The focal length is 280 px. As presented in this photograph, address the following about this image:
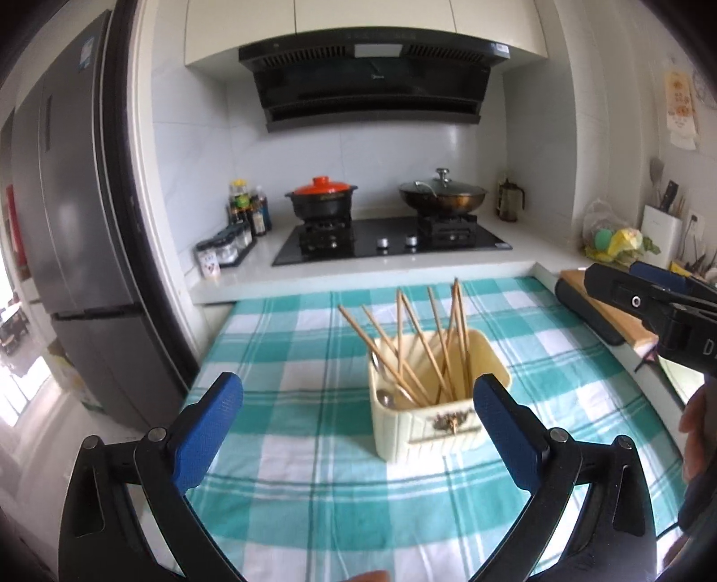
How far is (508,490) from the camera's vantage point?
0.828 feet

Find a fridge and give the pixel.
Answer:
(75, 233)

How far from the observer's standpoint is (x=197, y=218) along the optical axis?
771 millimetres

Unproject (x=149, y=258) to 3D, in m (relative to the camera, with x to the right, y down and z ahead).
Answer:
(-0.549, -0.102, 0.581)

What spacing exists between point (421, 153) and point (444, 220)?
1.348 feet

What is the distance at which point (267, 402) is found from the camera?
429 mm

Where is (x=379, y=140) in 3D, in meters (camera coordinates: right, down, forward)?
(0.101, -0.667, 1.048)

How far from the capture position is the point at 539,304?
1.981ft

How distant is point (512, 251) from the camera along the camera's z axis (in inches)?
30.30

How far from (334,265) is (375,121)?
0.717 meters

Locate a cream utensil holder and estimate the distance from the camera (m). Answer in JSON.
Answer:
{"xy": [429, 416], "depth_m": 0.265}

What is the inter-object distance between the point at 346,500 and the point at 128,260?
783mm

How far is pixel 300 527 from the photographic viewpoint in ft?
0.800

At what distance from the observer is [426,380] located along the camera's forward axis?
0.386 meters

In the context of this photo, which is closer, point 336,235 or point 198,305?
point 198,305

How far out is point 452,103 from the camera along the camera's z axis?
87.1 cm

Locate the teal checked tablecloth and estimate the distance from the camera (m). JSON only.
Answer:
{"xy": [291, 358], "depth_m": 0.525}

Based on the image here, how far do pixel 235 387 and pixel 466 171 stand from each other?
4.274 ft

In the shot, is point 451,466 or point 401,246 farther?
point 401,246

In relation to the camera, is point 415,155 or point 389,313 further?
point 415,155
